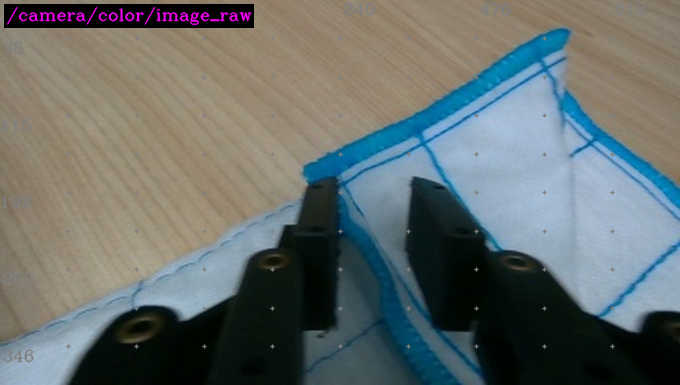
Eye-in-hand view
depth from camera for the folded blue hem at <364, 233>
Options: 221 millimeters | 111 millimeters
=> 111 millimeters
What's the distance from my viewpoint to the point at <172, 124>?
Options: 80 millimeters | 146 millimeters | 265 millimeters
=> 146 millimeters
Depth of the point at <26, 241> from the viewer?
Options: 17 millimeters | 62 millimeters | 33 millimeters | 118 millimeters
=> 118 millimeters
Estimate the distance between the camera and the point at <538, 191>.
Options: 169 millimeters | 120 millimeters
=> 120 millimeters
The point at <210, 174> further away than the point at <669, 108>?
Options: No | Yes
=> No
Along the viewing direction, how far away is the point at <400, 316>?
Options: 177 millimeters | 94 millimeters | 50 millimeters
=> 94 millimeters
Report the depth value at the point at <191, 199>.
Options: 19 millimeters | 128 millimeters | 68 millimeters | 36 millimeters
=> 128 millimeters
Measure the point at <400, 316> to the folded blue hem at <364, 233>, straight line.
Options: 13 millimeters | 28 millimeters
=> 28 millimeters
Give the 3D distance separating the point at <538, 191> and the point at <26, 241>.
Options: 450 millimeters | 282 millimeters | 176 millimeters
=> 176 millimeters
